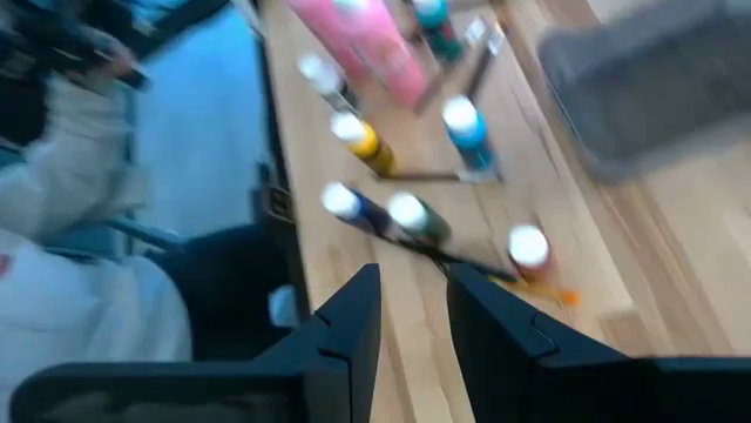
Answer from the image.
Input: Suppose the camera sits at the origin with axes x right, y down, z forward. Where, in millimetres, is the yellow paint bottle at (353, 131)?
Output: (-29, -80, 372)
